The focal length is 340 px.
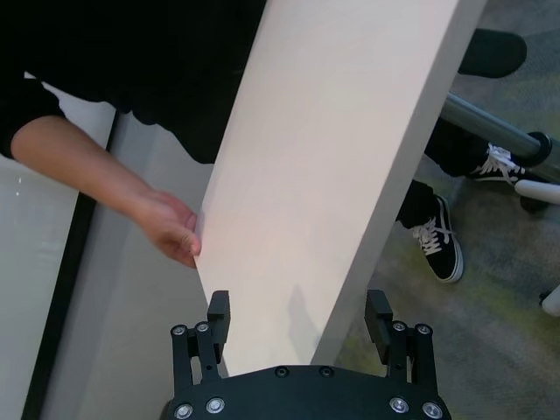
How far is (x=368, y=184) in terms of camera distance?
192 millimetres

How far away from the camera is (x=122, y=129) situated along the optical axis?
1.103 meters

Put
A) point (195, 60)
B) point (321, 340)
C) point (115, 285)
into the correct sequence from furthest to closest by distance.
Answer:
point (115, 285) > point (195, 60) > point (321, 340)

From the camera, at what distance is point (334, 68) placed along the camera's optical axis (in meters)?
0.265

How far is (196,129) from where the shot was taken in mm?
666

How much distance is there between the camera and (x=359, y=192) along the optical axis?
0.648 ft

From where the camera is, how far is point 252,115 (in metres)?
0.437

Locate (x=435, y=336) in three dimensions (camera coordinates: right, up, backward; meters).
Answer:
(0.471, -0.364, -1.009)

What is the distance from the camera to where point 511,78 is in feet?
3.303

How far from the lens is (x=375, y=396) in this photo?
102 millimetres

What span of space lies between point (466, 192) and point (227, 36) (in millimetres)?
858

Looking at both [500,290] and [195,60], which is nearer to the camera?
[195,60]

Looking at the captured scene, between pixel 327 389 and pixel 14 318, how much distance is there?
1.405 m

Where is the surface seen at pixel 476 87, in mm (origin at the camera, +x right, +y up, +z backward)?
(654, 413, -1110)

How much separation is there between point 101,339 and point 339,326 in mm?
1326

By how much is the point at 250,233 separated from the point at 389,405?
0.245 meters

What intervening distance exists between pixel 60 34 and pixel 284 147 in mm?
396

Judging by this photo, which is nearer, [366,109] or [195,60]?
[366,109]

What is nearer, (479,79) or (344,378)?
(344,378)

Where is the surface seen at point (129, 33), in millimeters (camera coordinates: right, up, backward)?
(-210, 259, -490)

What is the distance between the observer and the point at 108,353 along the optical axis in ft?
4.228

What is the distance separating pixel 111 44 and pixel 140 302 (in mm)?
1006

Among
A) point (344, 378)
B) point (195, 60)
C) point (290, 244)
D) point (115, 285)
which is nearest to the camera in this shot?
point (344, 378)
